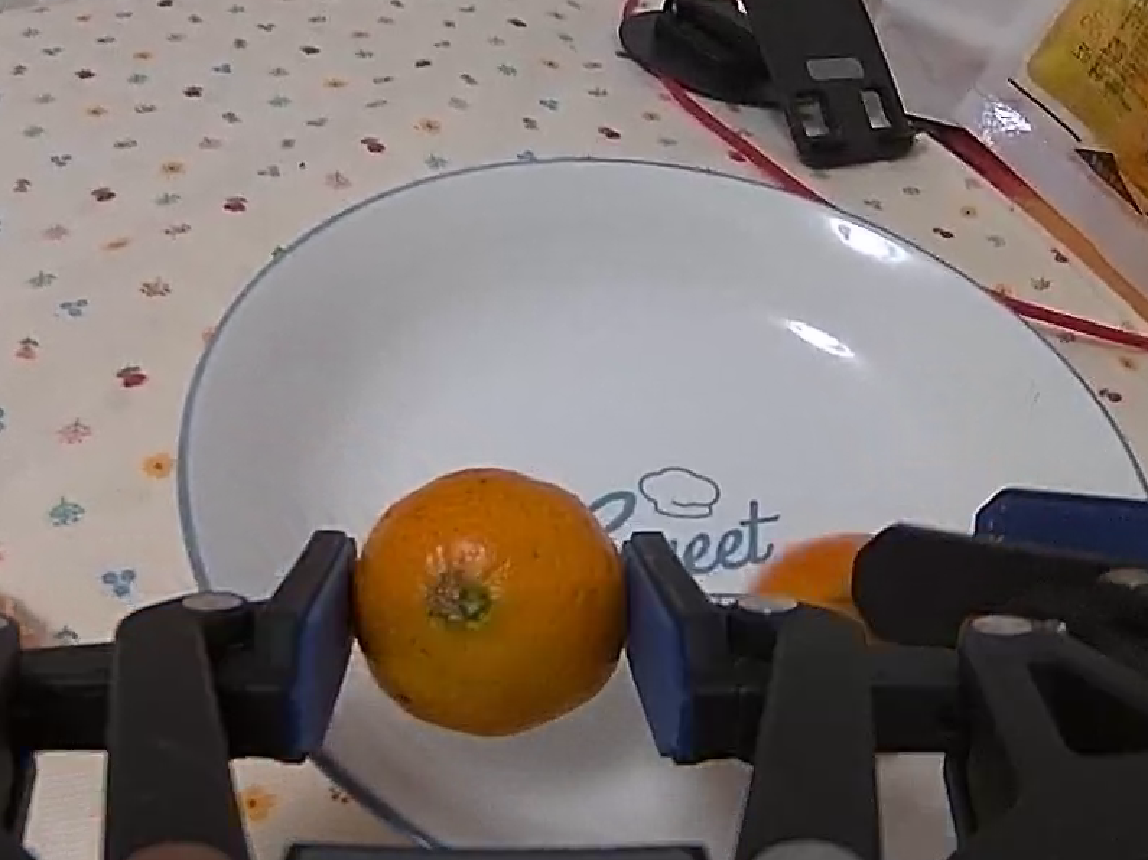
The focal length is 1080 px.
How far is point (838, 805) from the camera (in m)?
0.067
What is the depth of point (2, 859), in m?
0.056
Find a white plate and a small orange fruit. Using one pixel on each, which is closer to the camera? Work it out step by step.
White plate: pixel (734, 362), depth ~ 27.0 cm
Small orange fruit: pixel (485, 585), depth ~ 13.2 cm
Depths: 13.2 < 27.0
Answer: small orange fruit
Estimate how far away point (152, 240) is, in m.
0.296
